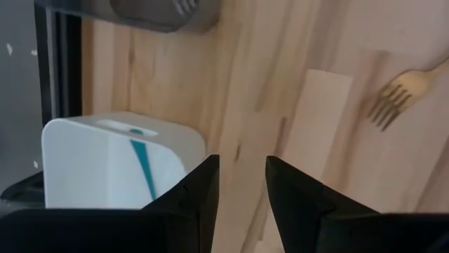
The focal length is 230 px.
Which way is the blue-handled utensil at (144, 165) from the gripper, left or right?

Left, judging by the image.

Is the white bin at (120, 158) on the left or right of the gripper as seen in the photo?

Hmm, left.

Measured only along the gripper's pointing direction, how far away from the fingertips is the white bin at (120, 158)? Report lengths in mm.

Estimated 156 millimeters.

